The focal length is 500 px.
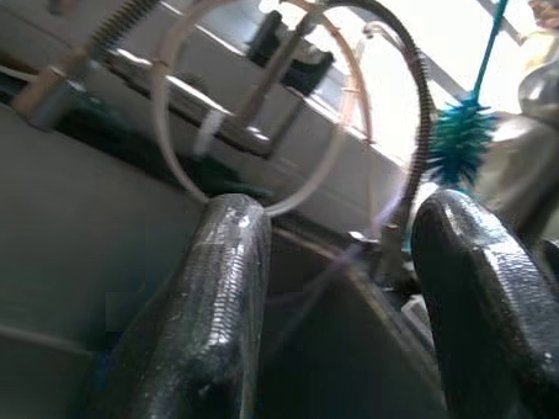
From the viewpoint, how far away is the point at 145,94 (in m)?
0.452

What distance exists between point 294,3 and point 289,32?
30 millimetres

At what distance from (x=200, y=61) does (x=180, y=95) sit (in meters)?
0.064

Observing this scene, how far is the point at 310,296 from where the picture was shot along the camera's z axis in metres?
0.602

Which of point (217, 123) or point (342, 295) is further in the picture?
point (342, 295)

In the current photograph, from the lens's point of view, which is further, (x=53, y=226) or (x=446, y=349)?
(x=53, y=226)

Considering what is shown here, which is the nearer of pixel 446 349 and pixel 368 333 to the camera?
pixel 446 349

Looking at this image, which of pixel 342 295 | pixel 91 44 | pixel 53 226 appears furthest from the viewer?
pixel 342 295

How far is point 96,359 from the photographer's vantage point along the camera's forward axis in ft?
1.763

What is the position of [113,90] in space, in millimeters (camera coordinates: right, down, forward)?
(-155, -112, 462)

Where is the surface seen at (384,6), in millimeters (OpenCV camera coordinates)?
(98, -188, 440)

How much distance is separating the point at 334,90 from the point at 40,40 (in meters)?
0.312

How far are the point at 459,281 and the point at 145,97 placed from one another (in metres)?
0.428

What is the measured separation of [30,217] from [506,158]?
496mm

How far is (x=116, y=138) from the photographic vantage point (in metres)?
0.455

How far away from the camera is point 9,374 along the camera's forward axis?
1.542 ft

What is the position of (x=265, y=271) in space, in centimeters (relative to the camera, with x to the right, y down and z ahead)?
(-0.2, 1.1, 9.1)

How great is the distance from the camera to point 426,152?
16.14 inches

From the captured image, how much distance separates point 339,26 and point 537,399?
1.537ft

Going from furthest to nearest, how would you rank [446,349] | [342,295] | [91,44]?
[342,295], [91,44], [446,349]

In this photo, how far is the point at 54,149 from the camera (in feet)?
1.437

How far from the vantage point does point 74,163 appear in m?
0.449

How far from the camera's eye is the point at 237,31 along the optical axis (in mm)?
514
